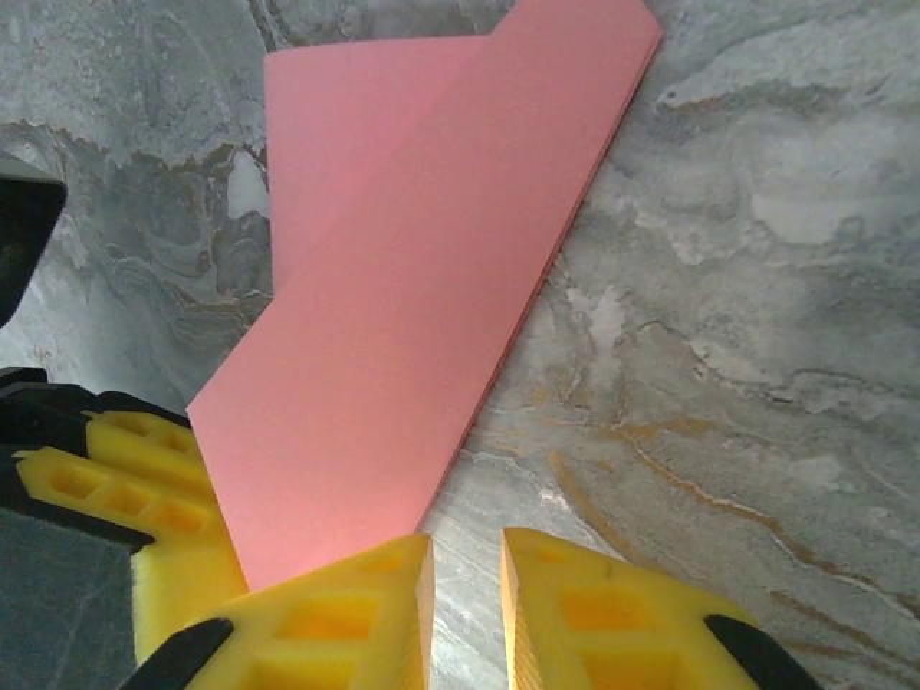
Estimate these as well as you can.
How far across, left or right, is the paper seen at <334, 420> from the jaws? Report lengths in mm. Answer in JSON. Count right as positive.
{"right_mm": -30}
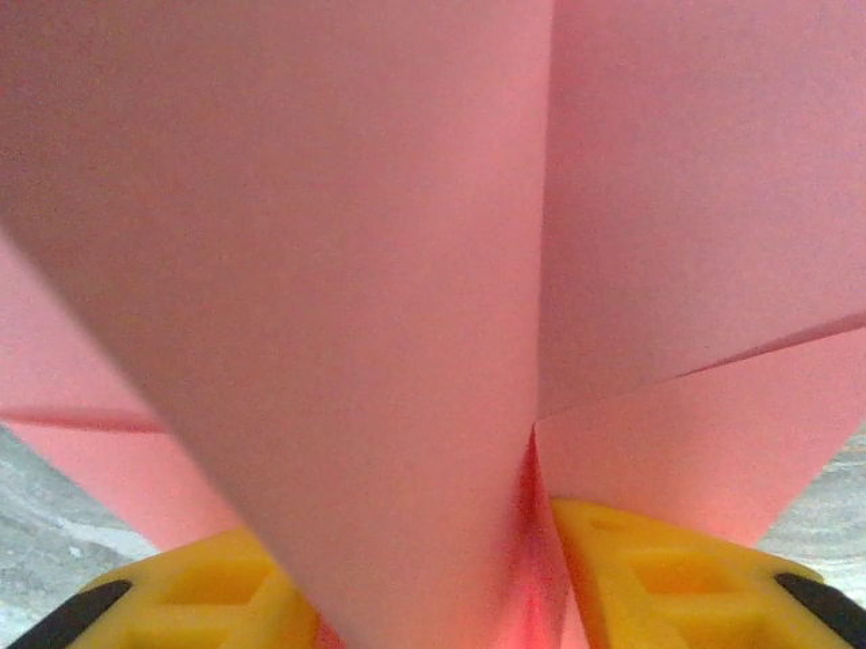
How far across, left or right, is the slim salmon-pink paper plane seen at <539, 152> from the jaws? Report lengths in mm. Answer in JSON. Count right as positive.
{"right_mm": 11}
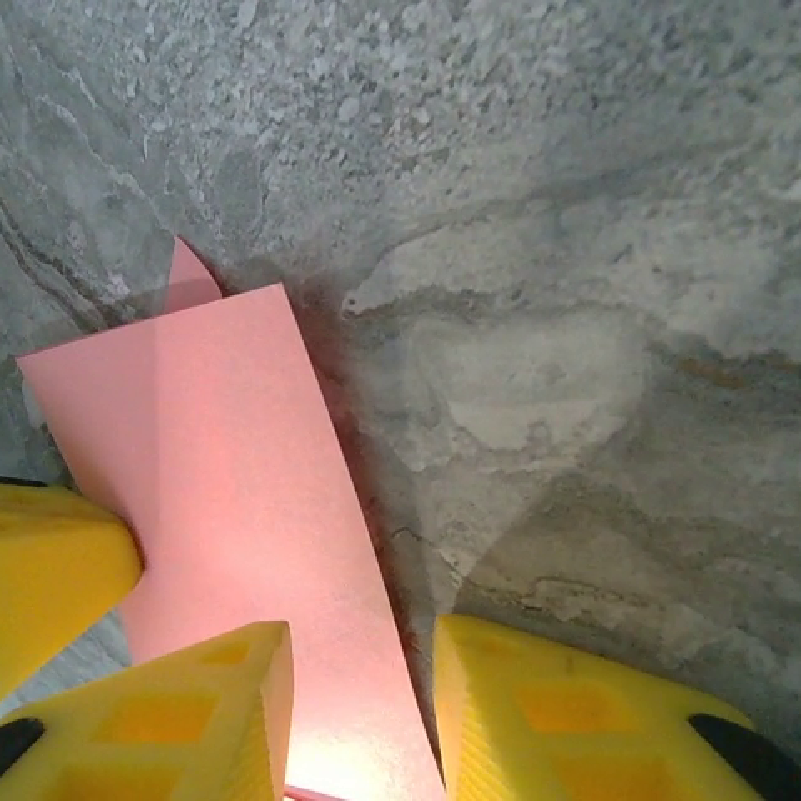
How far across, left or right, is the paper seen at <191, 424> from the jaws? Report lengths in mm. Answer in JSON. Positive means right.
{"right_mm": -31}
